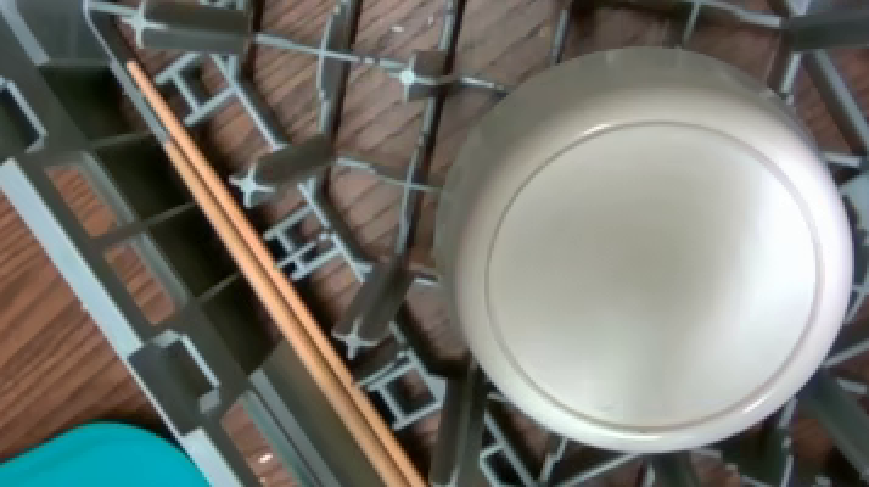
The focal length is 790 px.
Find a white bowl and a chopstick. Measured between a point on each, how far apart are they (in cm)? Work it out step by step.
White bowl: at (646, 247), depth: about 19.8 cm
Chopstick: at (244, 244), depth: about 30.0 cm
Difference in the image plane: about 11.4 cm
Depth difference = 30.0 - 19.8 = 10.2 cm
Straight-line distance = sqrt(difference in the image plane^2 + depth difference^2) = sqrt(11.4^2 + 10.2^2) = 15.3 cm
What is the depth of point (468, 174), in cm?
22.5
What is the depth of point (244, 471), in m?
0.243
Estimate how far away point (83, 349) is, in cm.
35.7
